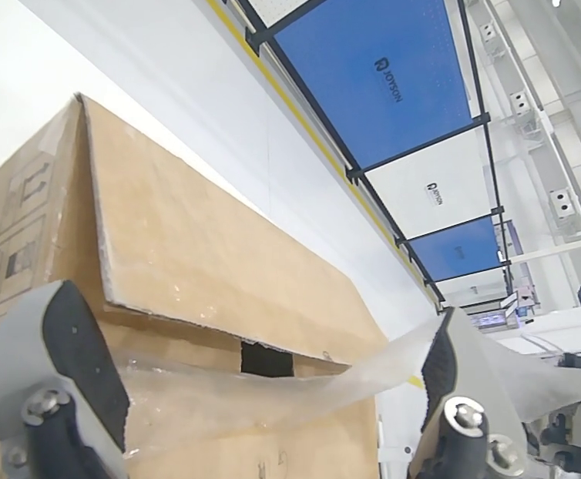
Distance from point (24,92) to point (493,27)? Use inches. about 240 in
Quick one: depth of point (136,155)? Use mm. about 172 mm
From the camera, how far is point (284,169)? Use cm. about 226 cm
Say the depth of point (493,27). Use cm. about 509 cm
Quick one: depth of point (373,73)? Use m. about 2.61 m
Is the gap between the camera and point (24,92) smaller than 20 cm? no
